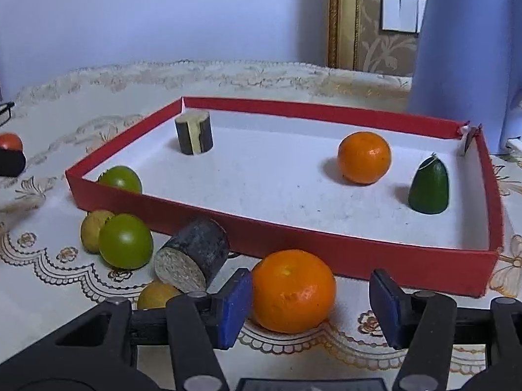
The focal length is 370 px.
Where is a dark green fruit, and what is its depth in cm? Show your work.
Position in the image: (428, 195)
Endpoints: (428, 157), (428, 213)
Span in pixels = 213 - 157 = 56 px
Actual span: about 4.2 cm
Distance from the camera = focal length * actual span / span in pixels = 370 * 4.2 / 56 = 27.8 cm
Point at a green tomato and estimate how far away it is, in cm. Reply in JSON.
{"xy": [125, 239], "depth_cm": 20.0}
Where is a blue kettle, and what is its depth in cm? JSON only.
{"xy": [478, 70], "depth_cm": 32.9}
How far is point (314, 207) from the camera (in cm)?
27.3
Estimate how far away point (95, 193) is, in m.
0.24
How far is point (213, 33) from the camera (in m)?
0.94
